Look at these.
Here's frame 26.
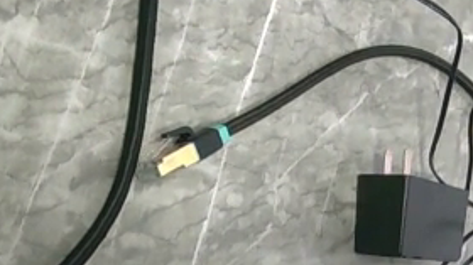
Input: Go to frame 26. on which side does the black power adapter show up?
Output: right
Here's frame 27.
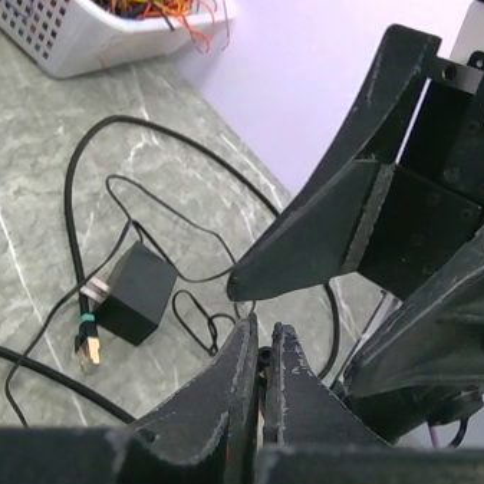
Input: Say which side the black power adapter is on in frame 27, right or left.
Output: left
